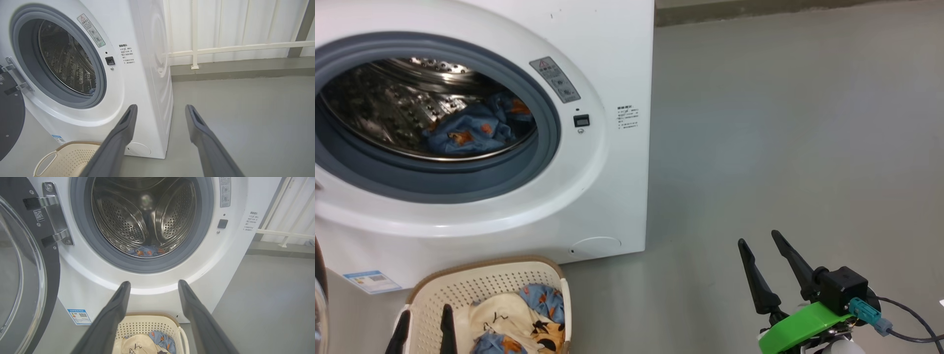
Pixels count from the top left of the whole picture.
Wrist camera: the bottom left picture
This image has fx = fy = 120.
What is the depth value of the door at <52, 280>?
1) 0.368 metres 2) 0.172 metres 3) 0.252 metres 4) 0.538 metres
3
From where this photo was taken, how far away is point <52, 328>?
1) 0.950 metres 2) 0.468 metres 3) 0.667 metres
2
Is point <149, 296> farther from the camera than point <249, 304>, or is it the other way around?
1) point <249, 304> 2) point <149, 296>
1
Please estimate how far the door at <52, 280> lies from point <86, 208>.
1) 0.176 metres 2) 0.798 metres 3) 0.083 metres 4) 0.375 metres
1
What distance separates point <84, 193> from the camera?
1) 0.469 metres 2) 0.239 metres
2
Compared to point <122, 267>, how much farther from the lens is point <261, 296>?
1) 0.356 metres 2) 0.229 metres 3) 0.867 metres 4) 0.556 metres
1
